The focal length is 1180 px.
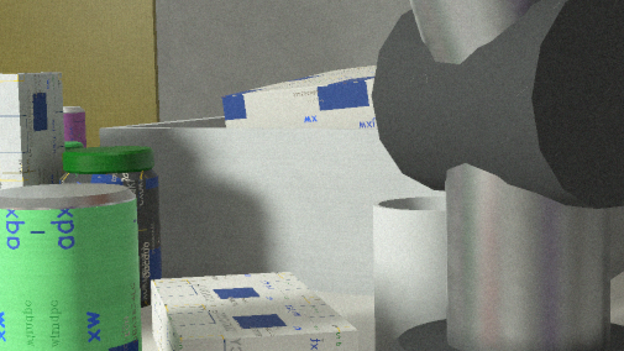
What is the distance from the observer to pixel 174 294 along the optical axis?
685 millimetres

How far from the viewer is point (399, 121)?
555 millimetres

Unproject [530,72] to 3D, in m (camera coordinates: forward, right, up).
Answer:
(0.483, 0.088, 0.042)

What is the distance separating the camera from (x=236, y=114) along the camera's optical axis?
918mm

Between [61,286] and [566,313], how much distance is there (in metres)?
0.23

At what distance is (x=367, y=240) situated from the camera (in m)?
0.85

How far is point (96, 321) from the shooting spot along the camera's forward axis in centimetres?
54.3

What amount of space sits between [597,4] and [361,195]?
0.37 m

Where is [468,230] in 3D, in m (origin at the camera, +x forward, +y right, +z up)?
(0.535, 0.070, -0.025)

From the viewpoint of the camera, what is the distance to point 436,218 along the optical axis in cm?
62.8

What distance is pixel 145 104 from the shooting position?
2506 mm

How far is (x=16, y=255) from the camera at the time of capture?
1.758 ft

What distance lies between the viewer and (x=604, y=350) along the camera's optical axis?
1.780 feet

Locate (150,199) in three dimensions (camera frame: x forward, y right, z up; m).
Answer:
(0.820, -0.113, -0.017)
